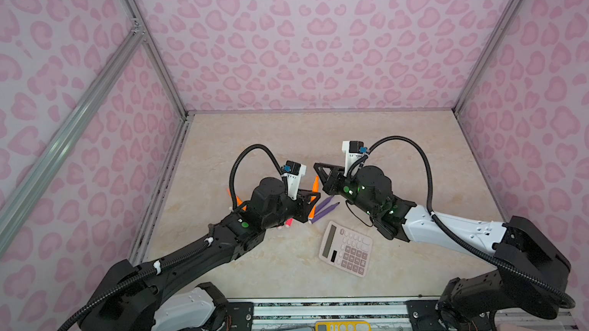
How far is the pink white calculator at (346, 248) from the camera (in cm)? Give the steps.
Real size ≈ 15.1 cm
Edge pixels: (322, 238), (369, 259)
Size in pixels = √((369 − 322)² + (259 − 238)²) = 51 px
Focal length ≈ 290 px
Distance = focal length × real size / size in pixels = 290 × 15.1 / 51 = 85.9 cm
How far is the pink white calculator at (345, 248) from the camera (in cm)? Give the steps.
Real size ≈ 11.7 cm
Edge pixels: (337, 267), (353, 229)
Size in pixels = √((353 − 337)² + (267 − 229)²) = 41 px
Distance = focal length × real size / size in pixels = 290 × 11.7 / 41 = 82.8 cm
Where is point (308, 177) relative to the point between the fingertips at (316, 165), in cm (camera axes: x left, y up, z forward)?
2.2, -2.4, -6.9
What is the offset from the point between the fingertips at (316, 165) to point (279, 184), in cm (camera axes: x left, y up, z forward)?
8.7, -2.6, -15.1
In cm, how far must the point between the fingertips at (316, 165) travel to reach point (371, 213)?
20.4
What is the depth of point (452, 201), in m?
0.962
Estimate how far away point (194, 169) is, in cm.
105.8
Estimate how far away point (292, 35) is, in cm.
100.7
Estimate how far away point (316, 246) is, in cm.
86.8
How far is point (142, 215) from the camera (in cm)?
98.9
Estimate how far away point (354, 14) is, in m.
0.949
